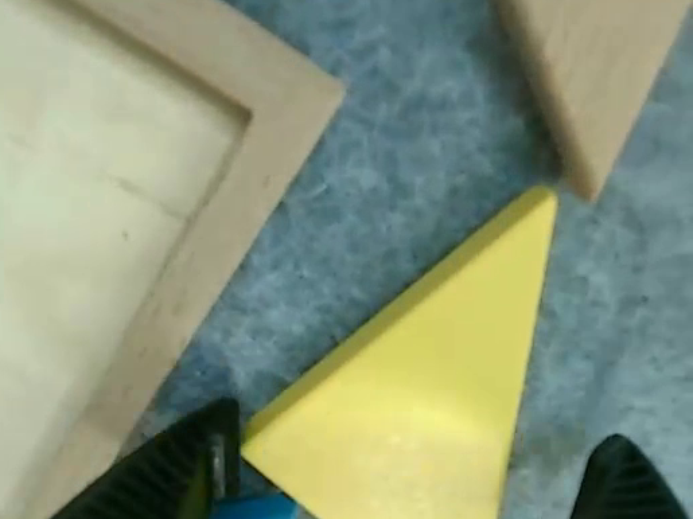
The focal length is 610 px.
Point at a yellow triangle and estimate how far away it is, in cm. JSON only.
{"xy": [425, 398], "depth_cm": 10.6}
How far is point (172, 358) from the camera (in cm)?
10.3
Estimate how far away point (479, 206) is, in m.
0.10
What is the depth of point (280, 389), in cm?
11.5
